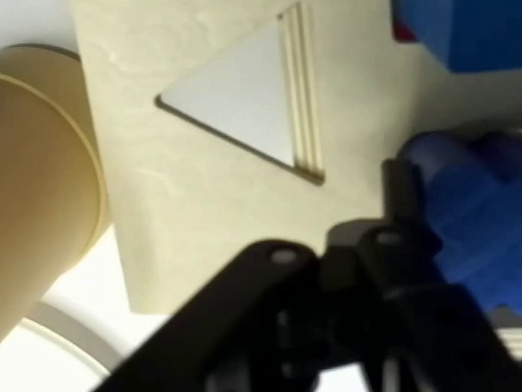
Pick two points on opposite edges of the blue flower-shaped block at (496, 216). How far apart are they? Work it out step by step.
Actual size ≈ 4.0 cm
Edges: (496, 132), (496, 308)
Apparent size = 308 - 132 = 176 px
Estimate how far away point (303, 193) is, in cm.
18.0
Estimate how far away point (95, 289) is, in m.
0.356
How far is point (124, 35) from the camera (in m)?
0.169
